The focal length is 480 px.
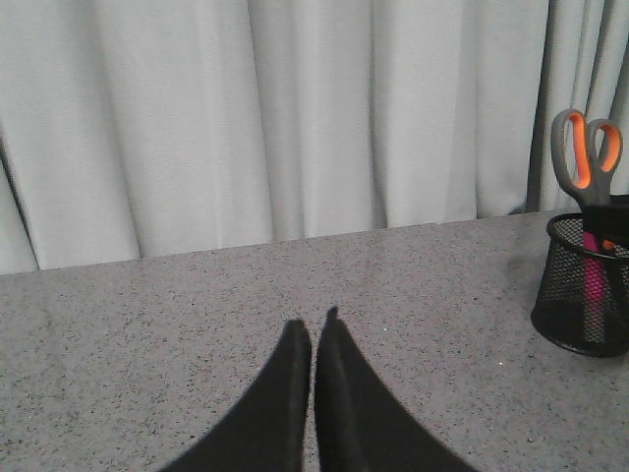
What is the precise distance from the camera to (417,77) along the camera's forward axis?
1.827 ft

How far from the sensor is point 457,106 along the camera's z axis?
22.64 inches

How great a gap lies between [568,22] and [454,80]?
0.175 m

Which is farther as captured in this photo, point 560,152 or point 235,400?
point 560,152

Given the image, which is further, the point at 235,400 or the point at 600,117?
the point at 600,117

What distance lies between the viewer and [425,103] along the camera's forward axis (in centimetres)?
57.0

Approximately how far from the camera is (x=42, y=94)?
46.7 centimetres

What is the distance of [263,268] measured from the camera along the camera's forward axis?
0.542m

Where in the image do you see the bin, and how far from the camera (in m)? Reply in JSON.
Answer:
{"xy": [584, 285], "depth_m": 0.398}

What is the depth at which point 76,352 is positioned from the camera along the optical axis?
41.7cm

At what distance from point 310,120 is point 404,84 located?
0.117 m

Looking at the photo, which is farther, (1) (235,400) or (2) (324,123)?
(2) (324,123)

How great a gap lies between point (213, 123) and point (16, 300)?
265mm

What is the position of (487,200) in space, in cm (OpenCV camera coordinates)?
(25.0, -2.4, 70.2)

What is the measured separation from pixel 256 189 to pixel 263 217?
40mm

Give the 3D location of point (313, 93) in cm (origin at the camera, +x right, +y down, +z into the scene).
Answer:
(-0.2, -13.7, 54.3)

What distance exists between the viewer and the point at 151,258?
56.4cm

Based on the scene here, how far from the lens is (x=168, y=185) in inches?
21.98
